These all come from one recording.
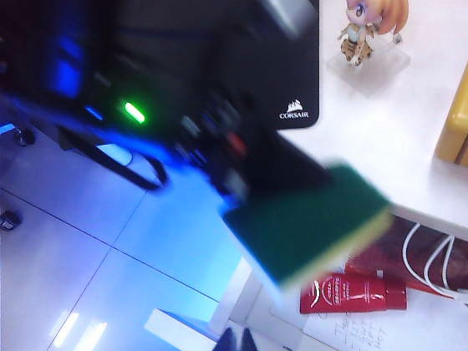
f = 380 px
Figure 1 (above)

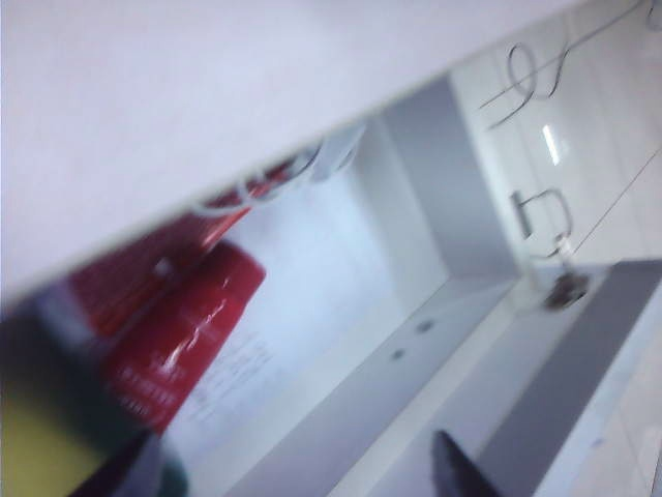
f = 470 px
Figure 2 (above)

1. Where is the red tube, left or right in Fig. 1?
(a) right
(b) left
(a) right
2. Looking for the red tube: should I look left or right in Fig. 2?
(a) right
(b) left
(b) left
